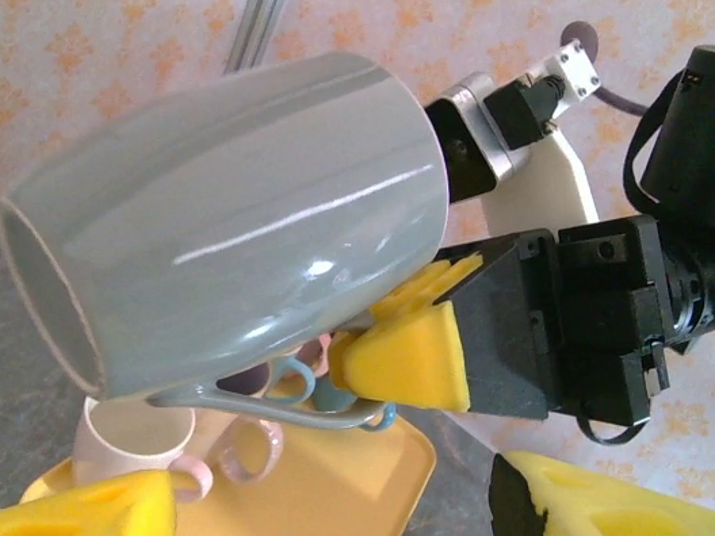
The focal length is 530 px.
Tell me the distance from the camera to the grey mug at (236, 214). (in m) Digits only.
0.11
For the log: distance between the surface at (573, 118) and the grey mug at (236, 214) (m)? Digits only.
0.61
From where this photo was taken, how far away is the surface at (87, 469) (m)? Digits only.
0.37
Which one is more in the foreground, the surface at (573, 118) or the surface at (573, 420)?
surface at (573, 118)
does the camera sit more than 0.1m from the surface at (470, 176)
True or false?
true
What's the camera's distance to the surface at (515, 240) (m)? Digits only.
0.18
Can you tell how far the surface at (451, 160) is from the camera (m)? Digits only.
0.22
